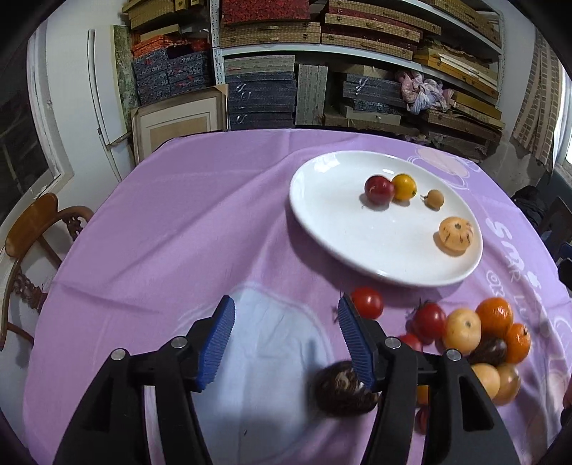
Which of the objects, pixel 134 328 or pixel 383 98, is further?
pixel 383 98

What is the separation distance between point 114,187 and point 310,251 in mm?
1389

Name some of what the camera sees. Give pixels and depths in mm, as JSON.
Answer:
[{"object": "purple cloth", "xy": [179, 222], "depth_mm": 269}, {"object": "dark fruit", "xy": [340, 390], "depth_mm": 115}]

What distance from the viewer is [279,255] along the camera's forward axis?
219mm

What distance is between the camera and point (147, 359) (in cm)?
6.5

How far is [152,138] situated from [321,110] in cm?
103.4

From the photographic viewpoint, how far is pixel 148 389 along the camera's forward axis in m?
0.127

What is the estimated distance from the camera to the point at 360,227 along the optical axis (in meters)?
0.246

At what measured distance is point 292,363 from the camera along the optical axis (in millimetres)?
153

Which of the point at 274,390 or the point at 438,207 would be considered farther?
the point at 438,207

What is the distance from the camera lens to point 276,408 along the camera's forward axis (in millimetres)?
128

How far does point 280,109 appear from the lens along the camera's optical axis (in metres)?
1.107

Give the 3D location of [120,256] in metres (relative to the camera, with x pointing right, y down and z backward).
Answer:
(-0.218, 0.016, -0.228)

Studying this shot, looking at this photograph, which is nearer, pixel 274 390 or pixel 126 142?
pixel 274 390

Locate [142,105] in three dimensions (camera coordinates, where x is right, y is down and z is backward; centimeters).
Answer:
(-89.5, -85.4, -94.0)

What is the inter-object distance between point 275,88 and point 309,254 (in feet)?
3.875

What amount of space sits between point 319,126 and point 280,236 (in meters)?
1.179

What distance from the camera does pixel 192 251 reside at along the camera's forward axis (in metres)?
0.228
